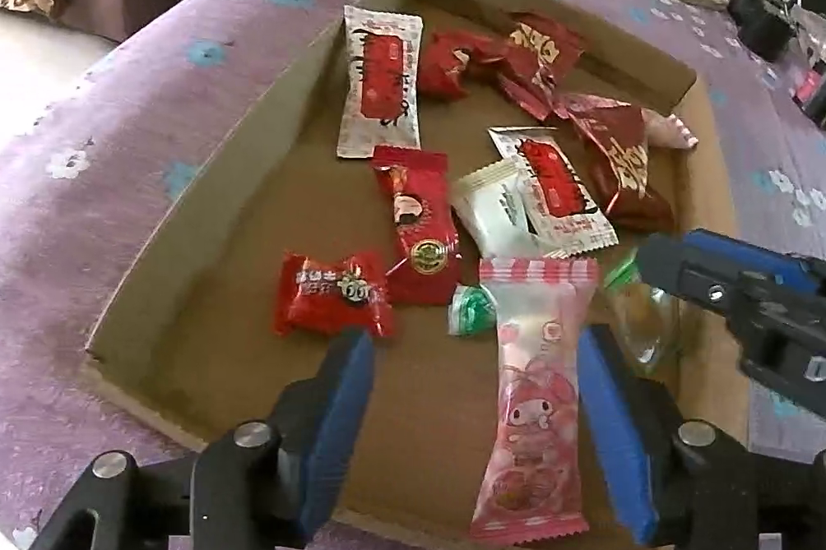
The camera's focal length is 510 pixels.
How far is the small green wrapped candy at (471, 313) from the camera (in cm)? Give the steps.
True size ≈ 1.8 cm
Edge pixels: (470, 286), (472, 336)
Size in pixels = sqrt((472 - 470)^2 + (336 - 286)^2) = 50 px
Distance from the camera = focal length * true size / size in pixels = 510 * 1.8 / 50 = 18.4 cm
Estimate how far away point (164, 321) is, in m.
0.14
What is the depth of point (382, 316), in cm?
16.4
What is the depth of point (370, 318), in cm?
16.1
